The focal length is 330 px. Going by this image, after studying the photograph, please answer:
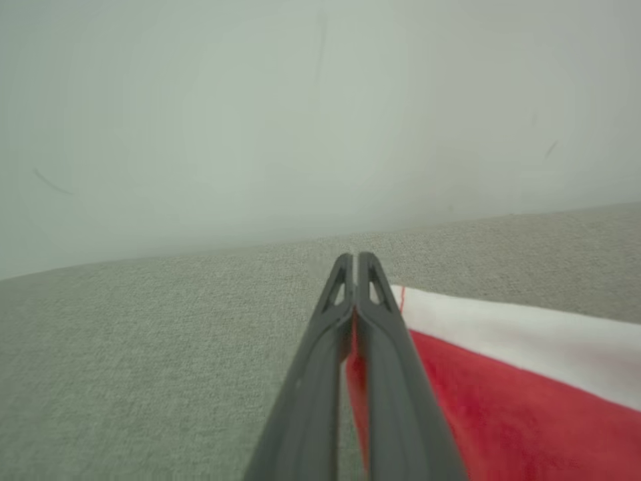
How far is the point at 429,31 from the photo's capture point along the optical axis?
284 millimetres

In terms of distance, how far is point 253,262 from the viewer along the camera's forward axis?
22.1 centimetres

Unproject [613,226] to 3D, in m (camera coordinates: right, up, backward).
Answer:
(0.218, 0.010, -0.220)

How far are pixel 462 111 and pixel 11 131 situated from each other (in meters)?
0.462

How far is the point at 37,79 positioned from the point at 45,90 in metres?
0.011

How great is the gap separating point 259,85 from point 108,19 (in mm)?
139

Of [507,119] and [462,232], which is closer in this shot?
[462,232]

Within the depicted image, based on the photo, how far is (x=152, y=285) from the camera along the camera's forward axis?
21.2cm

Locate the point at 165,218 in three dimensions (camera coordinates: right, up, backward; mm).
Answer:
(-179, 25, -393)

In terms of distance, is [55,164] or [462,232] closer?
[462,232]

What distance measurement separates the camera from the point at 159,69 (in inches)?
12.10

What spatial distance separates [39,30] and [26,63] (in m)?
0.034

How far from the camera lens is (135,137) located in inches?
13.44

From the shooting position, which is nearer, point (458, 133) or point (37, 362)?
point (37, 362)

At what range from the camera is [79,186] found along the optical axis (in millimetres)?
369

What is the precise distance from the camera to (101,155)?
0.352 metres

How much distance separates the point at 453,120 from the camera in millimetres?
331

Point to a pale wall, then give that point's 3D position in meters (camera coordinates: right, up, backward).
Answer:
(324, 101), at (0.003, 0.138, -0.321)
